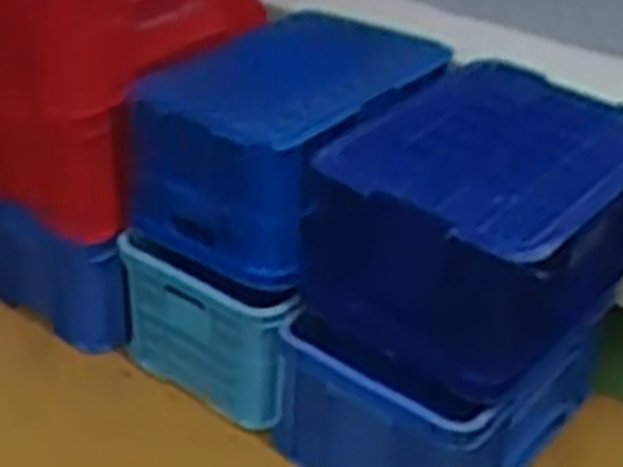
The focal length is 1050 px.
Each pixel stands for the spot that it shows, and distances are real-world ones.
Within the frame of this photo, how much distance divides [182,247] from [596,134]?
27.21 inches

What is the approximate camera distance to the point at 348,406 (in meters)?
1.639

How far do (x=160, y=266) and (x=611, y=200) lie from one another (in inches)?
29.87

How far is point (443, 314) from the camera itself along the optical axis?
1.492 metres

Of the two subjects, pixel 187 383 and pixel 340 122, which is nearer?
pixel 340 122

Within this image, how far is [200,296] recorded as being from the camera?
1.798 meters

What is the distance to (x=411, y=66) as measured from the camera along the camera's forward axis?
182.9cm

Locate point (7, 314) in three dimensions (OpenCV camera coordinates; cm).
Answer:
(-61.7, 16.4, 208.6)

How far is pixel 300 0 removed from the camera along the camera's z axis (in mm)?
2470

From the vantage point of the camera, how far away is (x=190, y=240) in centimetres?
177.8

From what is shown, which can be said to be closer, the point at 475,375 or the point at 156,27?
the point at 475,375

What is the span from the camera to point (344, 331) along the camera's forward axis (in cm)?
160.4

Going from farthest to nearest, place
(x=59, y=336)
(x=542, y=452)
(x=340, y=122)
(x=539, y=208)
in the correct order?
1. (x=59, y=336)
2. (x=542, y=452)
3. (x=340, y=122)
4. (x=539, y=208)

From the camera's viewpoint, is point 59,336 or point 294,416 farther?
point 59,336

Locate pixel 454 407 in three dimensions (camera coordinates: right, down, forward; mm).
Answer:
(202, 248, 1518)

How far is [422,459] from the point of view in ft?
5.268

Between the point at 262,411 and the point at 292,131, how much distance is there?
0.519 meters

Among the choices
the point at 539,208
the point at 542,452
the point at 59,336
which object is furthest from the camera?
the point at 59,336

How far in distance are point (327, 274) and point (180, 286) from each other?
1.100 feet

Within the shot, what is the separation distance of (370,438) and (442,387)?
174mm

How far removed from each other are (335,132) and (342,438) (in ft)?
1.594

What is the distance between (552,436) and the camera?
1.865 meters

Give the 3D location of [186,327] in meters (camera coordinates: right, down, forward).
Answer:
(-0.225, 0.169, 1.875)
